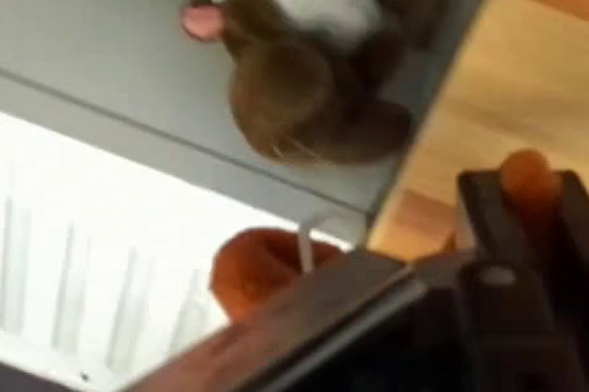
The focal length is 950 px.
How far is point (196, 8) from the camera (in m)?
0.250
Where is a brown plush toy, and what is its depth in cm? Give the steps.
Position in the image: (304, 29)
Opposite edges: (232, 111), (391, 22)
Span in pixels = √((391 - 232)² + (111 - 22)²) = 182 px
Real span ≈ 4.6 cm
Depth = focal length · real span / span in pixels = 950 · 4.6 / 182 = 24.0 cm
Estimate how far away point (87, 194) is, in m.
0.255
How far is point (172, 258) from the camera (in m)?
0.263
